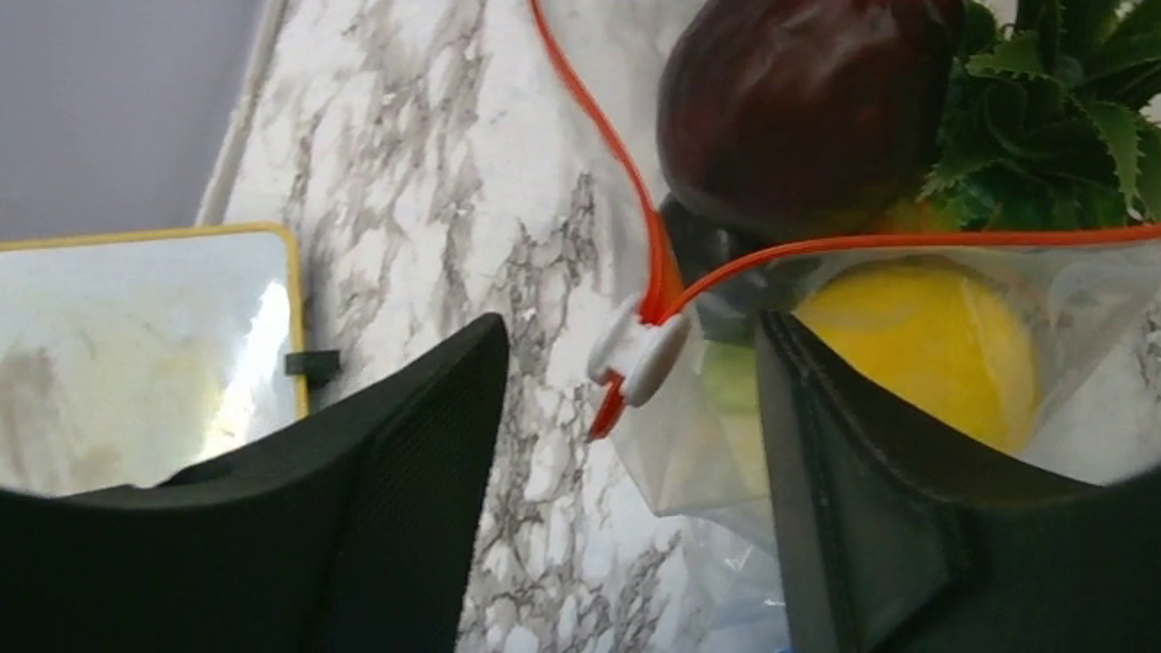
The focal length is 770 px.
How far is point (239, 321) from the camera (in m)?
0.467
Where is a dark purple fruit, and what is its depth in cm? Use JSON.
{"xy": [804, 75], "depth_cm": 17.5}
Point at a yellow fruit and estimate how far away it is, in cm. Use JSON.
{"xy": [921, 342], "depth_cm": 19.6}
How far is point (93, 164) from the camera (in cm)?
54.6
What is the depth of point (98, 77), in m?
0.544
